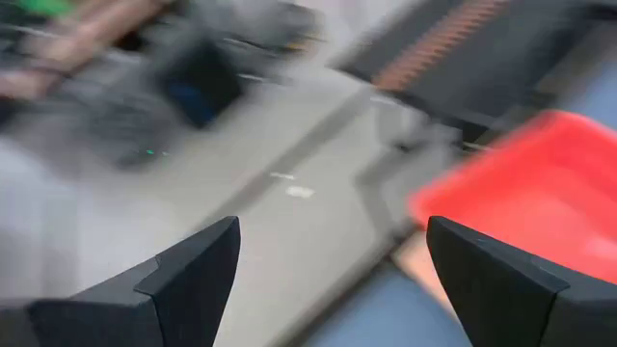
Should you shift left or right to be lined up with the red basket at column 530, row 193?
=> right
Find the distance between the red basket and the camera. Round it.
=> approx. 28 cm
